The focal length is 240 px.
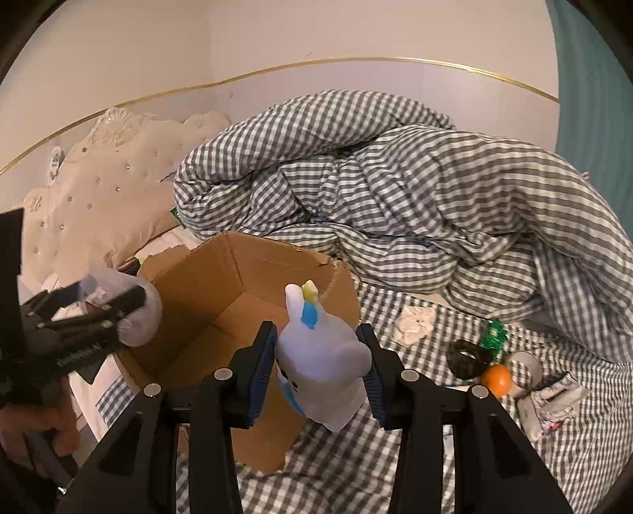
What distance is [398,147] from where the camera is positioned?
1.270 feet

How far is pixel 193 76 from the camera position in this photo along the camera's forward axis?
1.094 m

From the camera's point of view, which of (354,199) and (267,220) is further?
(267,220)

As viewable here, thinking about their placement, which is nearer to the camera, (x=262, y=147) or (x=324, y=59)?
(x=262, y=147)

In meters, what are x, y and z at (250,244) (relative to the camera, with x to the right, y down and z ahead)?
(-0.113, -0.035, 0.407)

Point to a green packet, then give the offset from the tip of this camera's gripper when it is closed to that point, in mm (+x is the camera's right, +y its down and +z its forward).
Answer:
[493,334], offset (304, 84, 201)

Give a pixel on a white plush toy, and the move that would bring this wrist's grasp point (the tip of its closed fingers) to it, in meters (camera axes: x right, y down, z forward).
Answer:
[321, 368], offset (0.000, 0.002, -0.043)

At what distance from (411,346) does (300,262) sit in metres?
0.235

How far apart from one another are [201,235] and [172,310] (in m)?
0.237

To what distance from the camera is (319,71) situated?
100.8 cm

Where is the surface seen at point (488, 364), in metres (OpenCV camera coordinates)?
(0.270, 0.156, 0.291)

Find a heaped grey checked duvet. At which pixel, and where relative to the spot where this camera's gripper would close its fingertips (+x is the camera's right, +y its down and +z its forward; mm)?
(396,190), offset (140, -170, 278)

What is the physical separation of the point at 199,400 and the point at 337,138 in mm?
481

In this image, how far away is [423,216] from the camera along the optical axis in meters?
0.390

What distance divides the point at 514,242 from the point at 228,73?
5.909 feet

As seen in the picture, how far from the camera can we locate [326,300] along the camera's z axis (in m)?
0.280

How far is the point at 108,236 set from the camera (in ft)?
1.958

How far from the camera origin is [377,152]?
0.442m

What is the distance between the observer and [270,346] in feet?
0.331

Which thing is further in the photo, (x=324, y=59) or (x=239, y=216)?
(x=324, y=59)

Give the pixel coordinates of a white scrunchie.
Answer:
(414, 324)
